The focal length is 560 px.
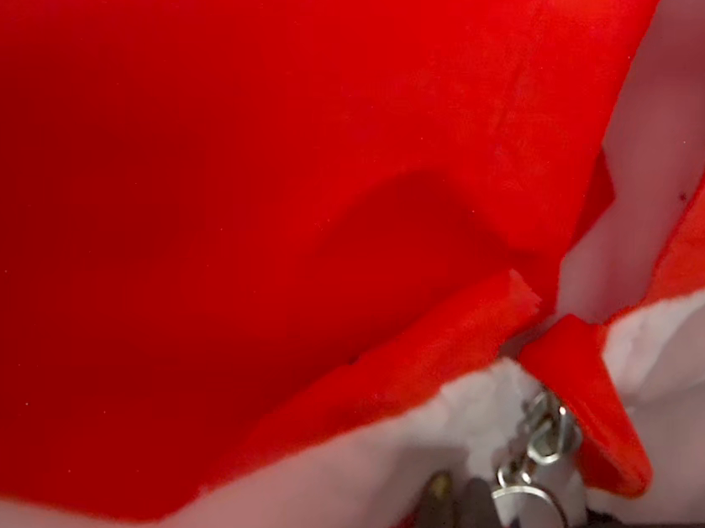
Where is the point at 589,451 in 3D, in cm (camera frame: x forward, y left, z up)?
(9.9, -4.3, -3.1)

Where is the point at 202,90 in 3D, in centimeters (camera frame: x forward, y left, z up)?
(7.3, 1.8, 2.1)

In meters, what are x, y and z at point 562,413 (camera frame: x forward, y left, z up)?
(0.097, -0.037, -0.024)

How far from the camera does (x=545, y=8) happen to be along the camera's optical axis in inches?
2.81

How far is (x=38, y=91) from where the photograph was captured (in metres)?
0.07

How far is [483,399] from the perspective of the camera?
0.307 ft

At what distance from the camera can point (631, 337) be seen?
0.322 feet

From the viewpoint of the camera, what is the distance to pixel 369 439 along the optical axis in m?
0.09

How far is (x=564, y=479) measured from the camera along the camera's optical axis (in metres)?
0.10

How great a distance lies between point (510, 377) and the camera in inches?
3.69

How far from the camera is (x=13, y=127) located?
0.239 feet

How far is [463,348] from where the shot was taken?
0.289 feet
